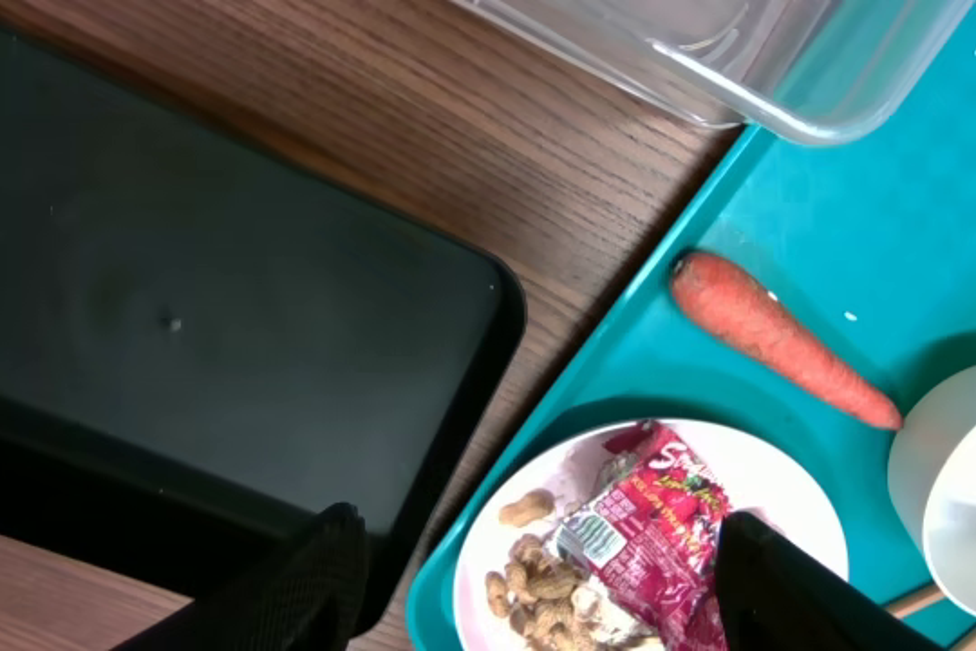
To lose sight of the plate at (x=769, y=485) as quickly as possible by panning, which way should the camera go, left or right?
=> Left.
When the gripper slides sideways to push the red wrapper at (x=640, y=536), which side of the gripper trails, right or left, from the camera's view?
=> Left.
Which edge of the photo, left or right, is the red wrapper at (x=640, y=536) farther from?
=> Left.
